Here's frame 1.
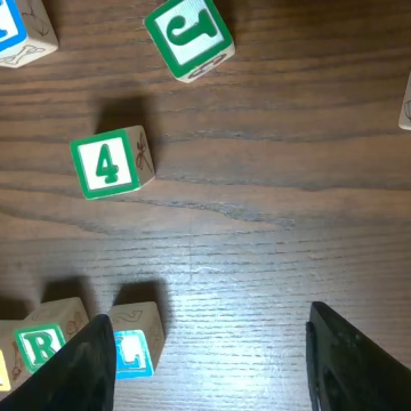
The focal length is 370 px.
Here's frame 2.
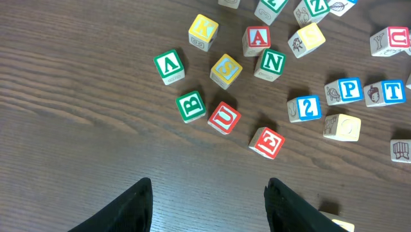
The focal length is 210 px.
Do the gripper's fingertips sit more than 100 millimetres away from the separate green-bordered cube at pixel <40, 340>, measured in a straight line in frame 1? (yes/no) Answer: yes
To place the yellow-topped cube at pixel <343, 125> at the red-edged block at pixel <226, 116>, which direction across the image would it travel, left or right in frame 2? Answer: left
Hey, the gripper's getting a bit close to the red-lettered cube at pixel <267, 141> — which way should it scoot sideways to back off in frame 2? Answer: left
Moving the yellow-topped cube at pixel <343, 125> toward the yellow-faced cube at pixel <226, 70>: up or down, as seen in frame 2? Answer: up
